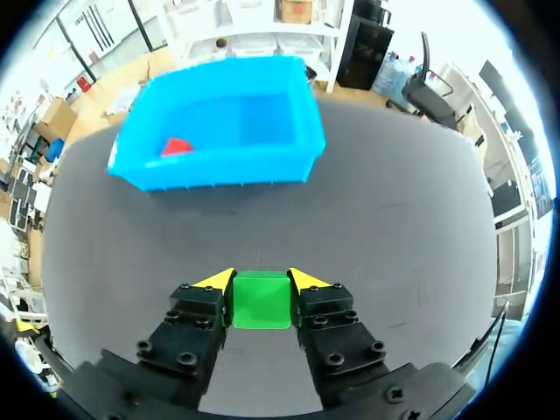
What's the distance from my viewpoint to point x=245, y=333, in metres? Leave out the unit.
0.159

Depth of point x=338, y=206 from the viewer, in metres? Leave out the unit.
0.199

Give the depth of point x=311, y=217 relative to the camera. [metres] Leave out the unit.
0.196

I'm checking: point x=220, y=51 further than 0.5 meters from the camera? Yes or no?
yes

